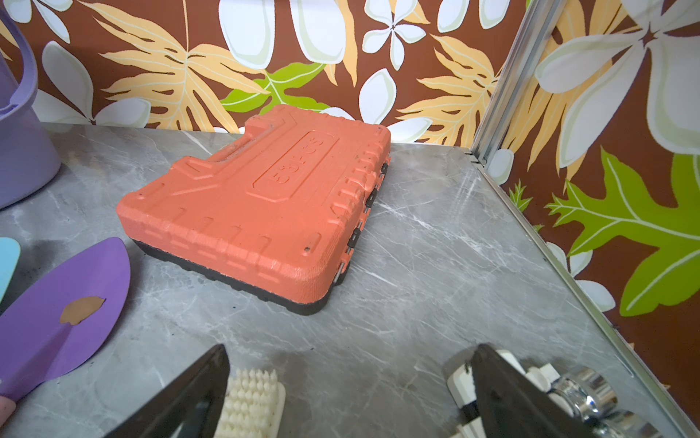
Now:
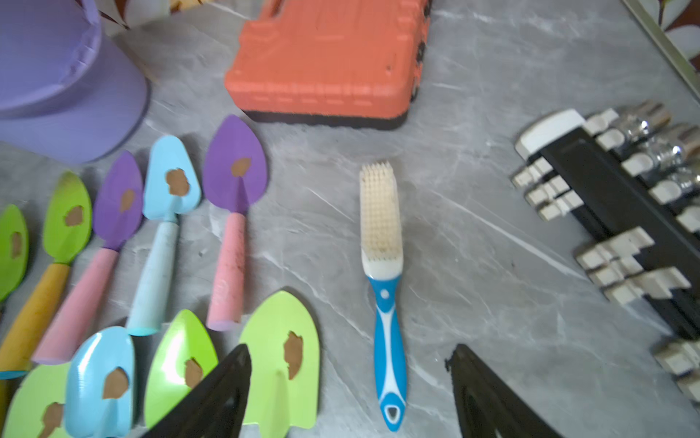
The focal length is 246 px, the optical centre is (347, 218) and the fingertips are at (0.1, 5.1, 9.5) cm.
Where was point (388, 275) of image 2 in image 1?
out of view
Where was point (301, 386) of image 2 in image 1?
out of view
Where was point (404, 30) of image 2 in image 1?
[337, 214]
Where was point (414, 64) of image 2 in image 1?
[343, 249]
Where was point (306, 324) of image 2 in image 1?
out of view
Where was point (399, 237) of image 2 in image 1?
out of view
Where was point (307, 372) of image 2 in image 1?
out of view
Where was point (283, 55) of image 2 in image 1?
[203, 197]
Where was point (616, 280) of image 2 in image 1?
out of view
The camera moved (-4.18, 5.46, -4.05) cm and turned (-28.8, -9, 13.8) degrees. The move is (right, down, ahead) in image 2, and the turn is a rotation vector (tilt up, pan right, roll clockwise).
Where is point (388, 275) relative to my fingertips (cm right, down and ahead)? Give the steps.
Match in image 1: out of view, so can't triangulate
Depth ≈ 20.2 cm
Right of the camera ≈ 3.3 cm
Down from the camera ≈ 4.4 cm
Offset = (right, down, depth) − fingertips = (3.3, 4.4, 20.2) − (0.1, 5.1, 9.5) = (3.2, -0.7, 10.7) cm
If I closed now, would that point be between the fingertips? no
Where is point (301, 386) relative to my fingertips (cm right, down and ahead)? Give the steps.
Match in image 1: out of view, so can't triangulate
Depth ≈ 19.7 cm
Right of the camera ≈ -3.7 cm
Down from the camera ≈ 12.6 cm
Offset = (right, down, depth) − fingertips = (-3.7, 12.6, 19.7) − (0.1, 5.1, 9.5) = (-3.8, 7.5, 10.2) cm
If I closed now, would that point be between the fingertips? no
